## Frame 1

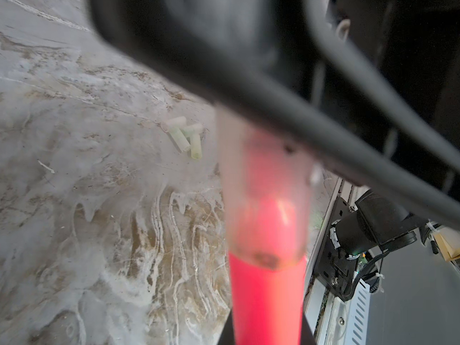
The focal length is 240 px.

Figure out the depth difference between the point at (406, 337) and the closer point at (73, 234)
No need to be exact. roughly 107 millimetres
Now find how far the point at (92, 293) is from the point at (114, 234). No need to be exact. roughly 54 millimetres
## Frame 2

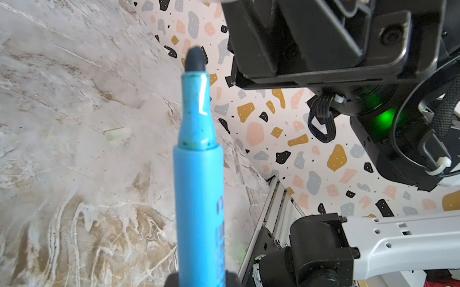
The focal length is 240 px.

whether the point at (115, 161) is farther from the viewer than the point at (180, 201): yes
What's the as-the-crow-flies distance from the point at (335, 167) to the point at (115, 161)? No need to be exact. roughly 532 millimetres
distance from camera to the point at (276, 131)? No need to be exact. roughly 663 millimetres
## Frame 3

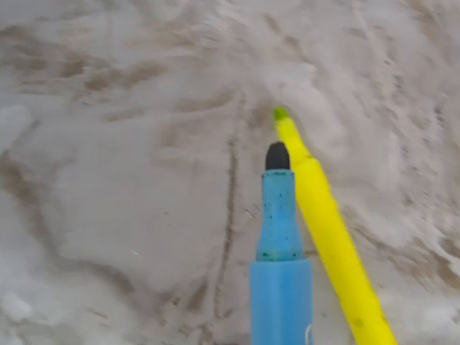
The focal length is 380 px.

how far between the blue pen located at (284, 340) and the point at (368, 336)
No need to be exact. roughly 78 millimetres
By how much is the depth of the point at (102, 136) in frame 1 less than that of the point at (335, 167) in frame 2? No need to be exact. 319 millimetres
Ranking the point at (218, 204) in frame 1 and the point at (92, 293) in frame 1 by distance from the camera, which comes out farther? the point at (218, 204) in frame 1
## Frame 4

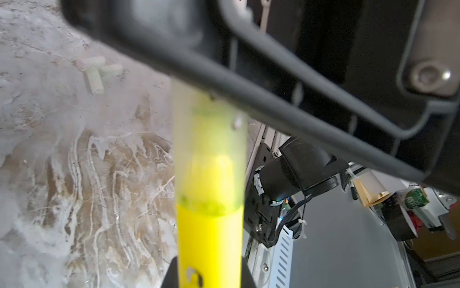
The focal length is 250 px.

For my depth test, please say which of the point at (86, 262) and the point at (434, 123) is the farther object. the point at (86, 262)
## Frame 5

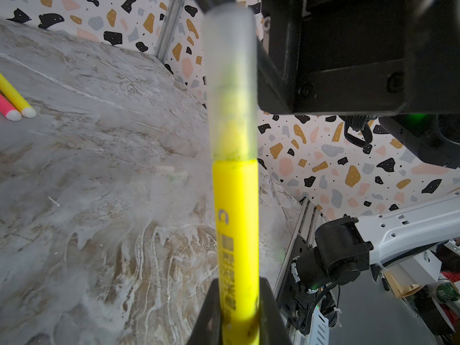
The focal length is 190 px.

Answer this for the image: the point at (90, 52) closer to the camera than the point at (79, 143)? no
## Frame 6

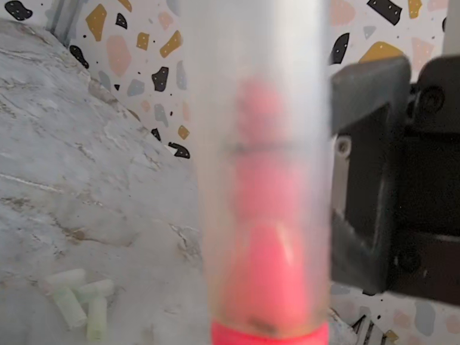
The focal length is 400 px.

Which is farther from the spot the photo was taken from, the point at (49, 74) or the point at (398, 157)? the point at (49, 74)
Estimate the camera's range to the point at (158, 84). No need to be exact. roughly 781 millimetres
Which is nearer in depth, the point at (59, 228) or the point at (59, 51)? the point at (59, 228)
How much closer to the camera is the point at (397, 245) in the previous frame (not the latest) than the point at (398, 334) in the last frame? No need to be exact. 350 millimetres
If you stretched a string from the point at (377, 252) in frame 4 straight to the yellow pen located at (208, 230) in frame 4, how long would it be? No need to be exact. roughly 753 millimetres
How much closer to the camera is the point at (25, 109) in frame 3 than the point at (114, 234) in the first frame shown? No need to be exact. 95 millimetres
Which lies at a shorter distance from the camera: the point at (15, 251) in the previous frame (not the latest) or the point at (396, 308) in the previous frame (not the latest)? the point at (15, 251) in the previous frame (not the latest)
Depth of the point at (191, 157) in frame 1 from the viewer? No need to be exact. roughly 370 millimetres
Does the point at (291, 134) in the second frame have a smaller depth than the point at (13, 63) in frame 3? no
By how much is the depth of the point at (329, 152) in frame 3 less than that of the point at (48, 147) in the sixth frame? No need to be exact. 356 millimetres
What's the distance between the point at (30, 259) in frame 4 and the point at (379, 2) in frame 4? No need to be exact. roughly 279 millimetres
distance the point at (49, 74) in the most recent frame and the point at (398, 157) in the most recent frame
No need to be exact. roughly 637 millimetres
